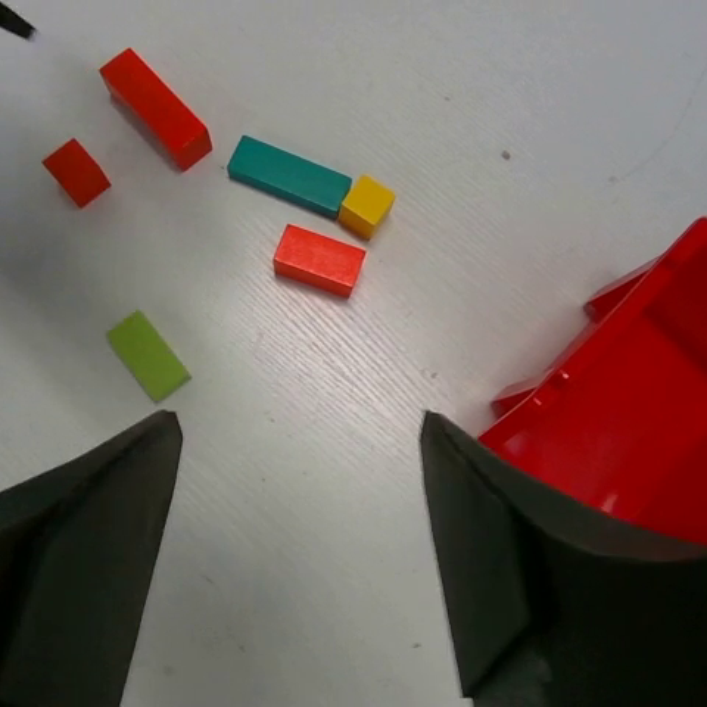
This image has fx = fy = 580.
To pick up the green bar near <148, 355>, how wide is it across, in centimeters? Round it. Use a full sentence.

The breadth of the green bar near <148, 355> is about 3 cm.

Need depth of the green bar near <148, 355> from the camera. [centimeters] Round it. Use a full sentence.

The distance from the camera to the green bar near <148, 355> is 34 cm.

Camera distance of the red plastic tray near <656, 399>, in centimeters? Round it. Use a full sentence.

From where the picture was taken, the red plastic tray near <656, 399> is about 36 cm away.

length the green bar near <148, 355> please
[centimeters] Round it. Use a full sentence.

In real life, the green bar near <148, 355> is about 5 cm long.

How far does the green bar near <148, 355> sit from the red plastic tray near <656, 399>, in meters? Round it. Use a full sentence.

The segment joining the red plastic tray near <656, 399> and the green bar near <148, 355> has a length of 0.31 m.

